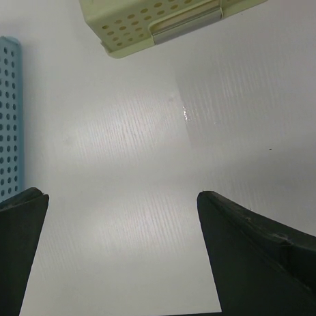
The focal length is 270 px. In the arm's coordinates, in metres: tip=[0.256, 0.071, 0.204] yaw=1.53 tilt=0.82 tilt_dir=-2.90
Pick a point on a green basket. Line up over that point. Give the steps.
Green basket: pixel (161, 21)
Going straight down, the gripper lands at: (167, 162)
Offset right in the picture ≈ -0.005 m
Offset up in the picture ≈ 0.158 m
Picture right, in the arm's axes = (cos(yaw), sin(yaw)) = (cos(1.53), sin(1.53)) = (0.041, 0.999)
Picture up, in the arm's axes = (-sin(yaw), cos(yaw)) = (-0.999, 0.041)
Move = offset right * picture right + offset up * picture up = -0.005 * (0.041, 0.999) + 0.158 * (-0.999, 0.041) = (-0.158, 0.001) m
Target = tip + move = (0.256, 0.071) + (-0.158, 0.001) = (0.098, 0.072) m
Distance to move = sqrt((-0.158)^2 + 0.001^2) = 0.158 m
Lined up before the move (within 0.02 m)? 0.158 >= 0.02, so no
